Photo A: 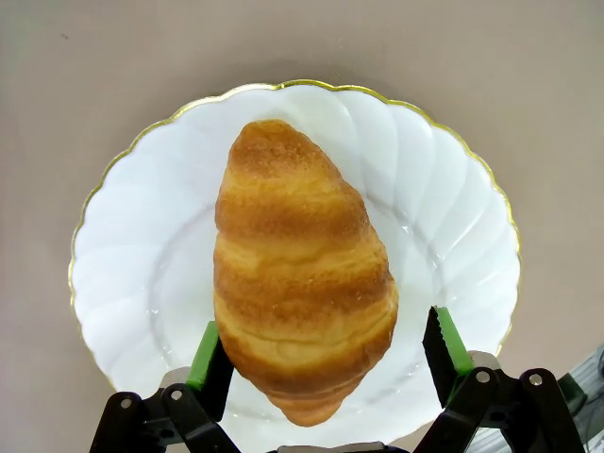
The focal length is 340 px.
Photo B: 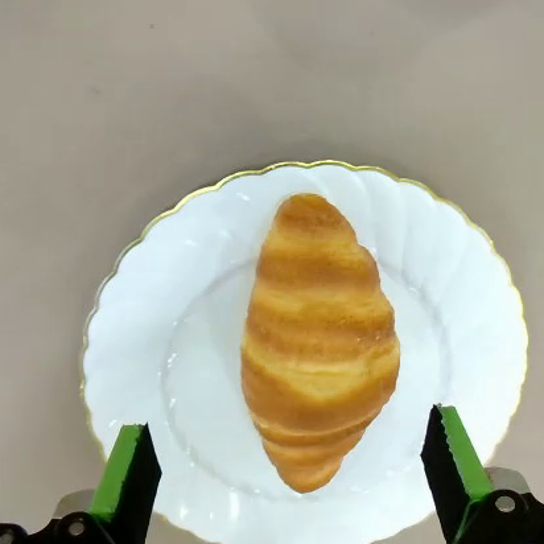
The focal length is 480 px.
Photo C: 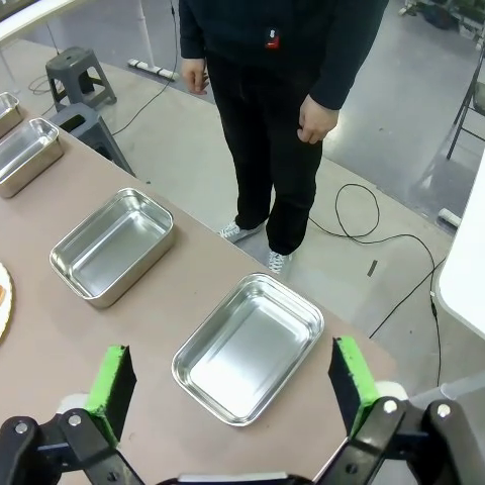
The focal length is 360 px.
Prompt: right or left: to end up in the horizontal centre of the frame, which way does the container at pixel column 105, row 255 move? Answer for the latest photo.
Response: right

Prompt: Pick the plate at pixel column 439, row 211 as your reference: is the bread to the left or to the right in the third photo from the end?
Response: left

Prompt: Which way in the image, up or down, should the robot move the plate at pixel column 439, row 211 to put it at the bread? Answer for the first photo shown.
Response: down

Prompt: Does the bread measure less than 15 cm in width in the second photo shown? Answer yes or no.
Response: yes

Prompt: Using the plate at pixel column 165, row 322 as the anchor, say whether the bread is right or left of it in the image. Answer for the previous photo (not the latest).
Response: right

